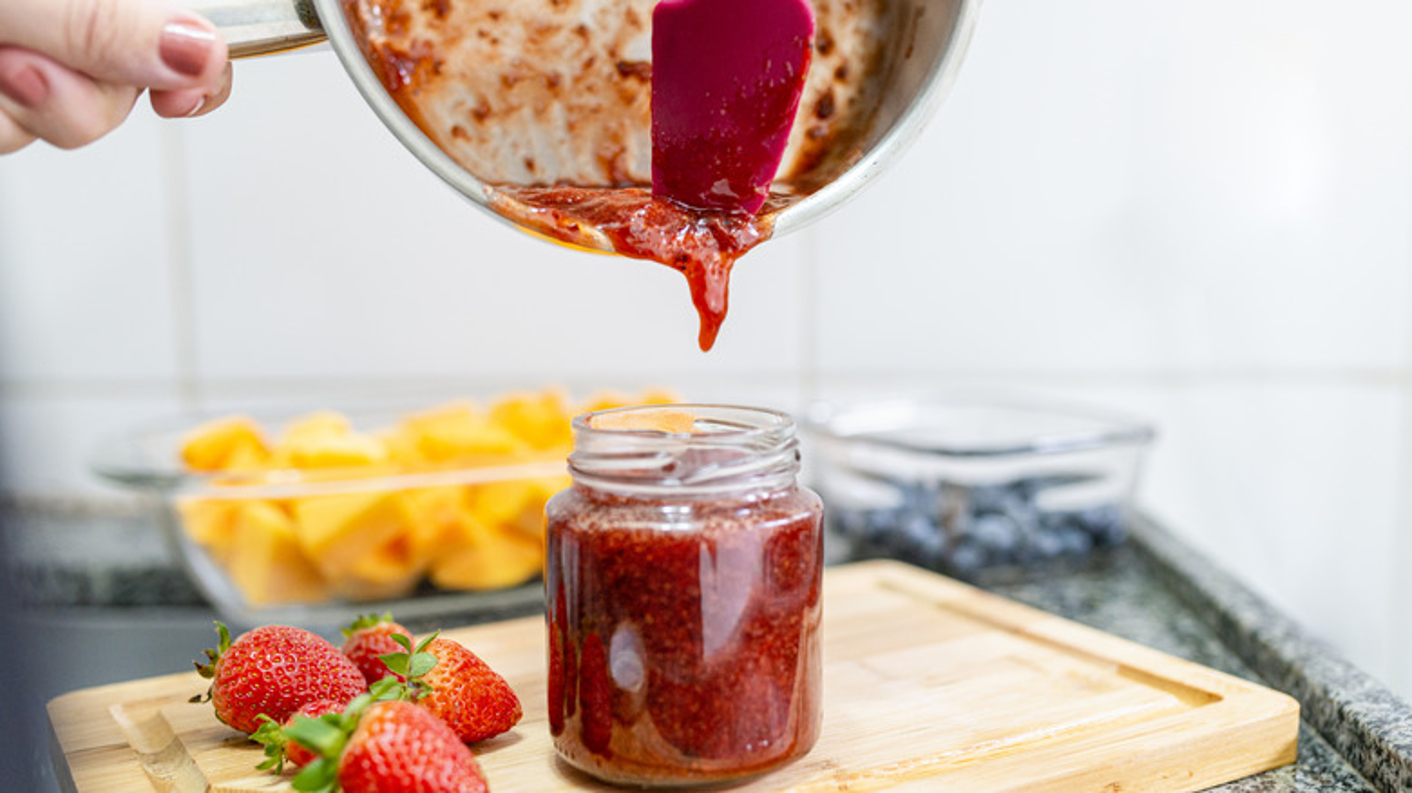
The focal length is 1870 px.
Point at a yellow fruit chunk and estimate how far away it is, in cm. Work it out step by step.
Position in the image: (460, 437)
Edge pixels: (402, 426), (524, 448)
Span in pixels = sqrt((524 - 402)^2 + (448 - 426)^2) = 124 px
True span ≈ 4.6 cm
Depth = focal length * true span / span in pixels = 1870 * 4.6 / 124 = 69.4 cm
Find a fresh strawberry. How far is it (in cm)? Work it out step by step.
Position in the image: (274, 676)
Edge pixels: (192, 697), (357, 668)
Span in pixels = sqrt((357 - 192)^2 + (697 - 668)^2) = 168 px
True span ≈ 4.8 cm
Depth = focal length * true span / span in pixels = 1870 * 4.8 / 168 = 53.4 cm
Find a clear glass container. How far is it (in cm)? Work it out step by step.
Position in the image: (976, 478)
Edge pixels: (810, 475), (1135, 482)
Span in pixels = sqrt((1135 - 810)^2 + (482 - 475)^2) = 325 px
True span ≈ 12.9 cm
Depth = focal length * true span / span in pixels = 1870 * 12.9 / 325 = 74.2 cm
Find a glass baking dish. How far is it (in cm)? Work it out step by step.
Position in the image: (346, 527)
Edge pixels: (93, 466), (542, 545)
Span in pixels = sqrt((542 - 93)^2 + (545 - 466)^2) = 456 px
True span ≈ 16.3 cm
Depth = focal length * true span / span in pixels = 1870 * 16.3 / 456 = 66.8 cm
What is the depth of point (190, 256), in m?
0.830
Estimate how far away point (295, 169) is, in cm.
82.9
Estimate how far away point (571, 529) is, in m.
0.516
